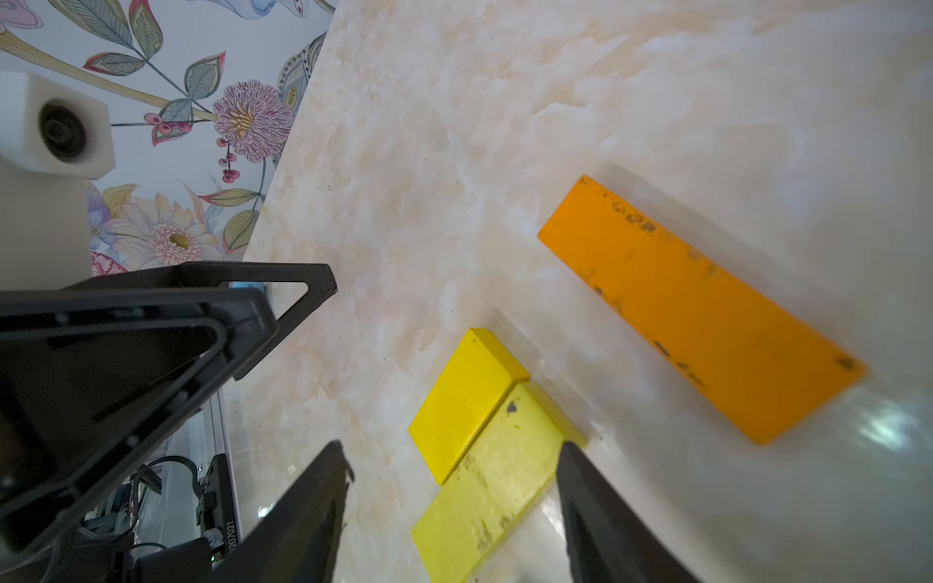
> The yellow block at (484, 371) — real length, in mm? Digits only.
61
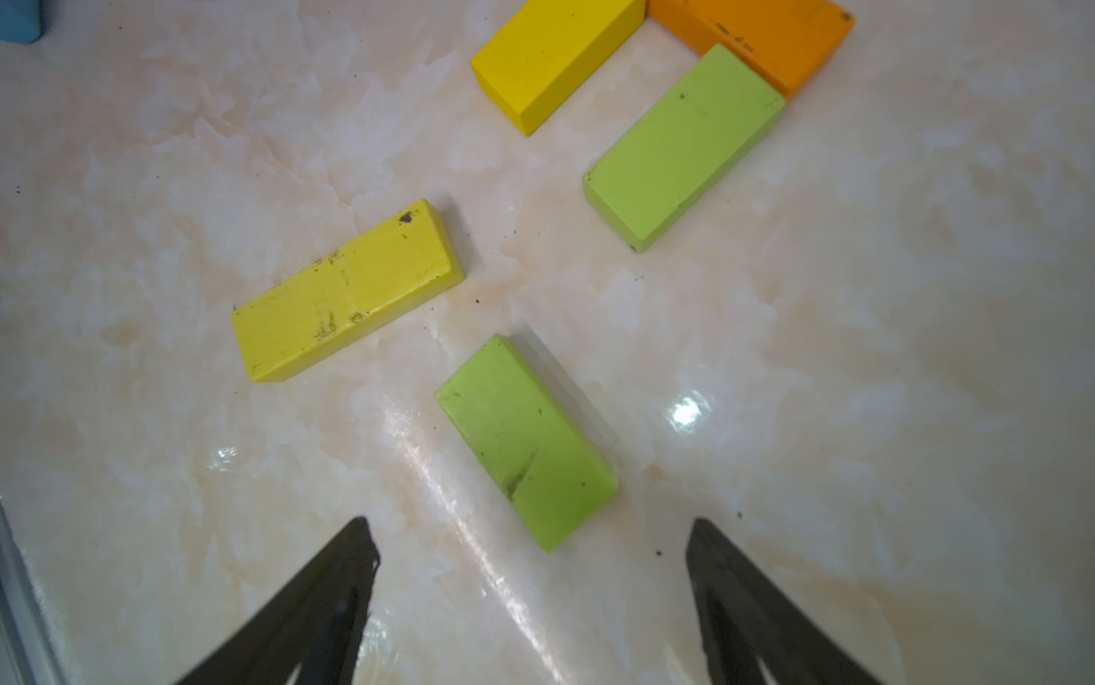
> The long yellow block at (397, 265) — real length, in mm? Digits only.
90
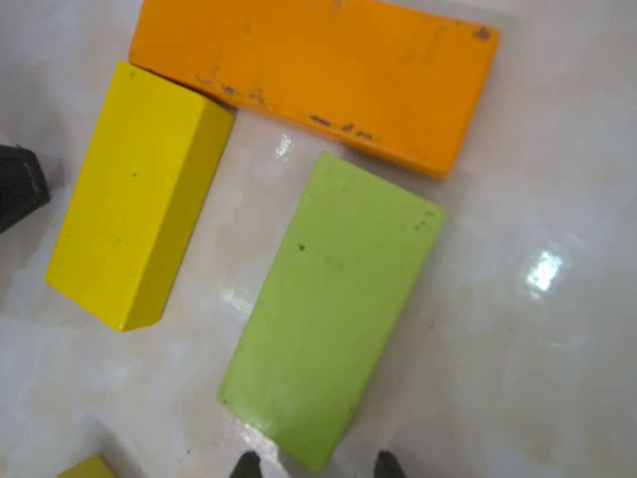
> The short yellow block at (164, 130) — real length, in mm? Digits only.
60
